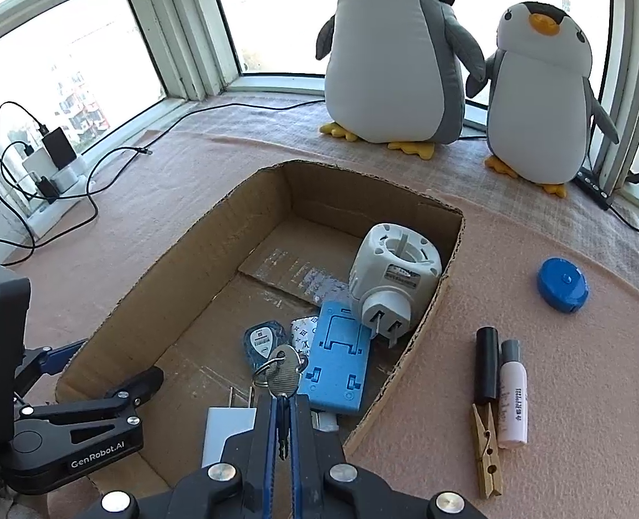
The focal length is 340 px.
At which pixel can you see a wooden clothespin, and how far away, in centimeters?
(487, 450), 16.2 centimeters

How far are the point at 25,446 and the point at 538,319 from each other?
337 millimetres

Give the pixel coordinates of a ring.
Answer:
(284, 370)

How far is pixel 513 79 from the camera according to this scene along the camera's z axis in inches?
10.96

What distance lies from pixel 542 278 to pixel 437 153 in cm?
20.7

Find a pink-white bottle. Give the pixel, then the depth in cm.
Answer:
[512,397], 17.2 cm

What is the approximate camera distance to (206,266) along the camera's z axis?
10.02 inches

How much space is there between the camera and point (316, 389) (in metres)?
0.187

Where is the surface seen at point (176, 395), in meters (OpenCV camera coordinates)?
(-0.099, 0.093, 0.210)

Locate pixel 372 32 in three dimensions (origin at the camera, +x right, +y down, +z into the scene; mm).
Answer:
(64, -251, 314)

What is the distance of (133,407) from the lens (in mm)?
166

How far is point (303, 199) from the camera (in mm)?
305

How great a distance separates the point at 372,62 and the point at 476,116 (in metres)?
0.177

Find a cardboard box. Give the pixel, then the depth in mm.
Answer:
[193,259], 243 mm

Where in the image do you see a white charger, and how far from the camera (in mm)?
[226, 425], 169 mm

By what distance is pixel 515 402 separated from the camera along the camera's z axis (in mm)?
169

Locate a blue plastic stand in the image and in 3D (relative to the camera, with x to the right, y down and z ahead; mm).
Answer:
(337, 359), at (11, 60, 202)

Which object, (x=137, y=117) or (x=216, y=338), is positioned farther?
(x=137, y=117)

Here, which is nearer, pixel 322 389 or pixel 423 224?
pixel 322 389

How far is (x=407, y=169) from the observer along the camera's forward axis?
365 mm

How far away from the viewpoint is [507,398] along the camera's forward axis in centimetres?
17.4

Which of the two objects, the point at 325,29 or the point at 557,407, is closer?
the point at 557,407

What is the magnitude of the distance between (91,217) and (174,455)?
1.152 ft
